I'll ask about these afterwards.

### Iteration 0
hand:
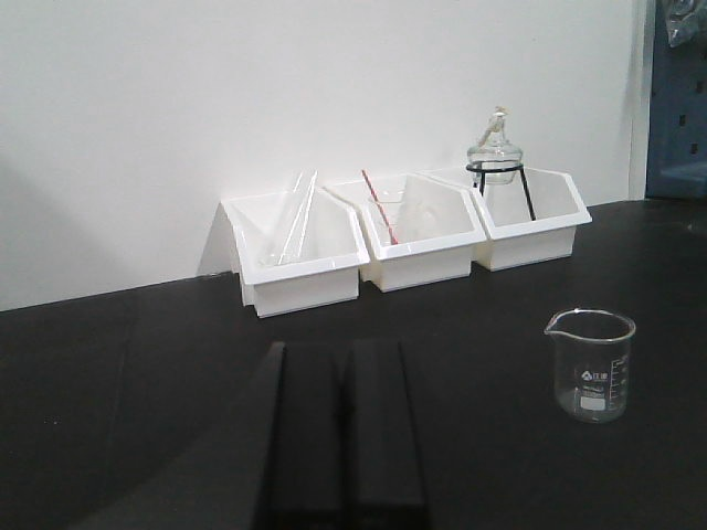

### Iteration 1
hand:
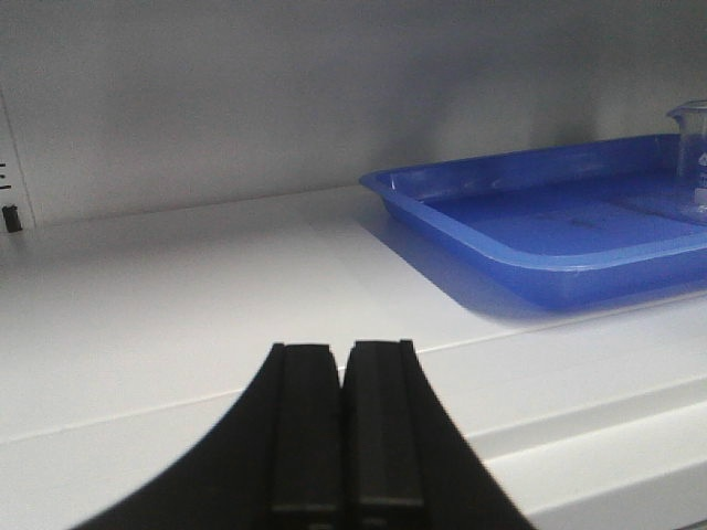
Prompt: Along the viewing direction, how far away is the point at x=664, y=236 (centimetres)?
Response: 34 cm

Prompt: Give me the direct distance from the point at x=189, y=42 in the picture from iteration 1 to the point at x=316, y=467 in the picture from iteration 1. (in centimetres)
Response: 50 cm

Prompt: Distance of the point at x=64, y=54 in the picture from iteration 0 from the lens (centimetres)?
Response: 71 cm

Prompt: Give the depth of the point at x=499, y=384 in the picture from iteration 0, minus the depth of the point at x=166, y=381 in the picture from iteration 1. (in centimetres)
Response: 25 cm

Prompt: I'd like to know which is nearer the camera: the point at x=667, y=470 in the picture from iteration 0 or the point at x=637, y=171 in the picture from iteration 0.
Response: The point at x=667, y=470 in the picture from iteration 0

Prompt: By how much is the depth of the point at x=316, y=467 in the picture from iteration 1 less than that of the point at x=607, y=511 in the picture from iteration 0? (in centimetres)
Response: 26 cm

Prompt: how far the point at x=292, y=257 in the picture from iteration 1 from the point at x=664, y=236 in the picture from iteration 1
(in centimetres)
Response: 23 cm

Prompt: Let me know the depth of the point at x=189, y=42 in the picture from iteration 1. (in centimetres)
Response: 50 cm

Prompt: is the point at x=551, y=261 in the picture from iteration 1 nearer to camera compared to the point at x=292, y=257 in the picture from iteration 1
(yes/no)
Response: Yes

